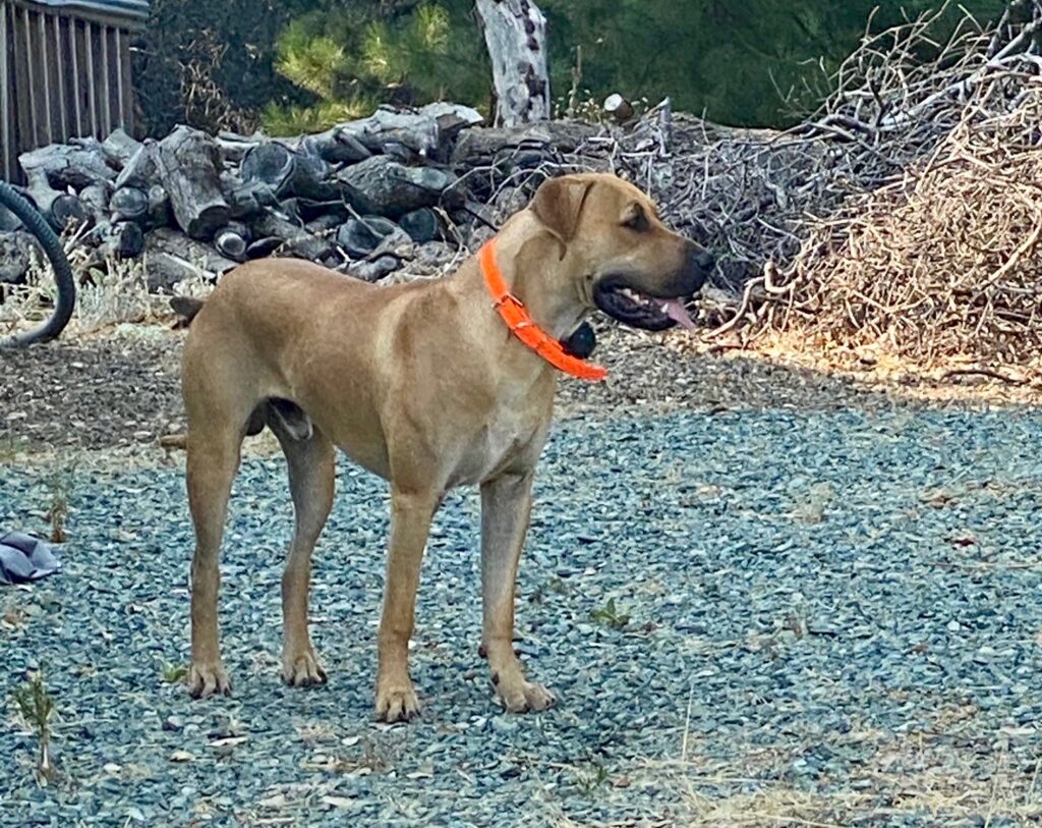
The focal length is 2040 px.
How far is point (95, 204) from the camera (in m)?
14.281
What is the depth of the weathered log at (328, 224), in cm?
1430.5
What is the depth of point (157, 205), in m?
14.086
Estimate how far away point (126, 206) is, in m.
14.023
